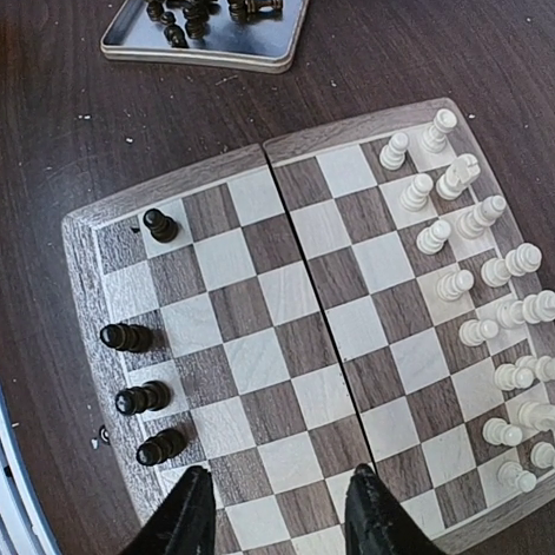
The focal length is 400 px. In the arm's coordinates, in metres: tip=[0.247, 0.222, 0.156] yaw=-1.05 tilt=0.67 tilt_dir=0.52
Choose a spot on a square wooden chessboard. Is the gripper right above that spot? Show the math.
Square wooden chessboard: pixel (311, 359)
Spot straight below the gripper: (280, 424)
Gap right in the image: about 0.017 m
Gap up in the image: about 0.036 m
Image right, in the arm's axes = (cos(yaw), sin(yaw)) = (cos(-1.05), sin(-1.05)) = (0.498, -0.867)
Image up, in the arm's axes = (-sin(yaw), cos(yaw)) = (0.867, 0.498)
Move = gap right * image right + gap up * image up = 0.017 * (0.498, -0.867) + 0.036 * (0.867, 0.498) = (0.040, 0.003) m
Target = tip + move = (0.247, 0.222) + (0.040, 0.003) = (0.287, 0.225) m
Length of the move = sqrt(0.040^2 + 0.003^2) = 0.040 m
Lined up (within 0.02 m)? 0.040 >= 0.02, so no
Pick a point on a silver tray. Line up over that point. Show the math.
Silver tray: pixel (259, 45)
Spot straight below the gripper: (280, 424)
Gap right in the image: about -0.009 m
Gap up in the image: about 0.281 m
Image right, in the arm's axes = (cos(yaw), sin(yaw)) = (cos(-1.05), sin(-1.05)) = (0.498, -0.867)
Image up, in the arm's axes = (-sin(yaw), cos(yaw)) = (0.867, 0.498)
Move = gap right * image right + gap up * image up = -0.009 * (0.498, -0.867) + 0.281 * (0.867, 0.498) = (0.239, 0.148) m
Target = tip + move = (0.247, 0.222) + (0.239, 0.148) = (0.486, 0.370) m
Length of the move = sqrt(0.239^2 + 0.148^2) = 0.281 m
Lined up already (within 0.02 m)? 0.281 >= 0.02, so no
